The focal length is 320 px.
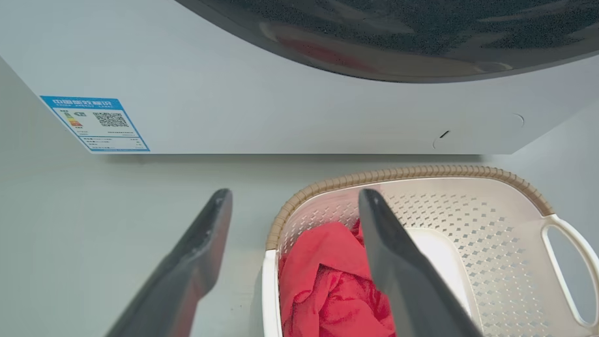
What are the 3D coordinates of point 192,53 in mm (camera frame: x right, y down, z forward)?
(-84, -91, 255)

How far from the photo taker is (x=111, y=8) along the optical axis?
21.5 centimetres

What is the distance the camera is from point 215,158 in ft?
1.462

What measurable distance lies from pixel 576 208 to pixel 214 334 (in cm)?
61.8

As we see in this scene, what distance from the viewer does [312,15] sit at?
0.194 m

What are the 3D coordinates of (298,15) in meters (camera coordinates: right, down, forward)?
(-0.001, -0.091, 0.193)

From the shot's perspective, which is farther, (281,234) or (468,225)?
(468,225)

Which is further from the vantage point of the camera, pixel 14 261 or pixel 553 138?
pixel 553 138

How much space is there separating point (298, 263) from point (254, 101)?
161mm

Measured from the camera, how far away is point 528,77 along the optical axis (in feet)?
1.014

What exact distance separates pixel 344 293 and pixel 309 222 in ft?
0.241

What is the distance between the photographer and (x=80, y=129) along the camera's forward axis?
1.111 feet

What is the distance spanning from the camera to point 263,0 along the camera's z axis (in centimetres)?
18.6

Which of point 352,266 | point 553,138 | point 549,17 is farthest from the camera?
point 553,138

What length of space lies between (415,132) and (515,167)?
0.901 ft

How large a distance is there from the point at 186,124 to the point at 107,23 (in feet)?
0.434

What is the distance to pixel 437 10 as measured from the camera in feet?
0.652

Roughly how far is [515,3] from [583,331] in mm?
293

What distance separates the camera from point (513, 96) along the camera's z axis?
0.340 m

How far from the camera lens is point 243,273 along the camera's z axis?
38.1 centimetres

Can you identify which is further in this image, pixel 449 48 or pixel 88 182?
pixel 88 182

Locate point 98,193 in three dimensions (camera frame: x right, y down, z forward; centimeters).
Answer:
(-25.1, 3.2, 38.6)

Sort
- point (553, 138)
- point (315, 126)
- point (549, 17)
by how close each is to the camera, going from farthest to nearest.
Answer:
point (553, 138), point (315, 126), point (549, 17)
